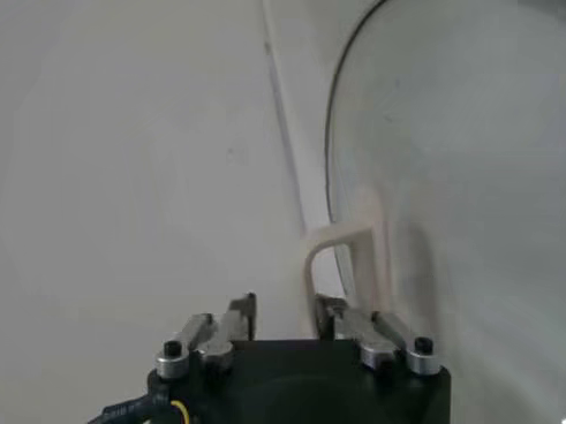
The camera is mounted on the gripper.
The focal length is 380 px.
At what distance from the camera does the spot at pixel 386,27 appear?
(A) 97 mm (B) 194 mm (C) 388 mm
(B)
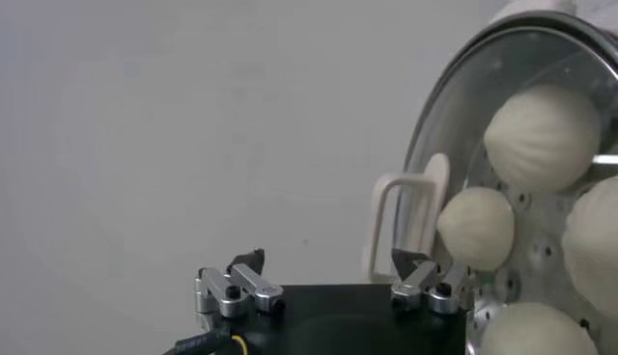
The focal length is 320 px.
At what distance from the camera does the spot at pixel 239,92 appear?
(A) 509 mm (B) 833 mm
(A)
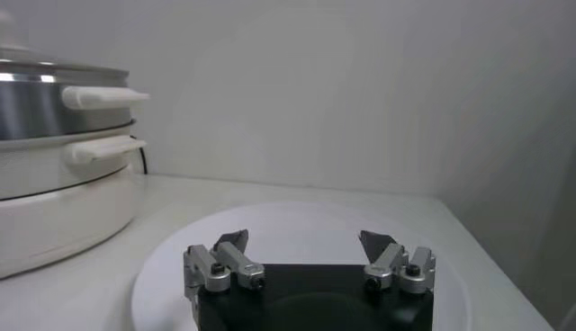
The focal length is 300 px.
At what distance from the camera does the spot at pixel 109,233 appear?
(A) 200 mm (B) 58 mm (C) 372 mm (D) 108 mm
(C)
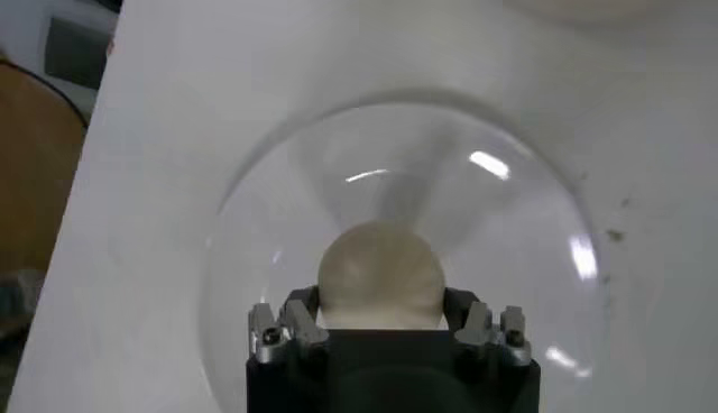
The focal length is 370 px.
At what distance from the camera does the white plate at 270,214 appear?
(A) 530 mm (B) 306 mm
(B)
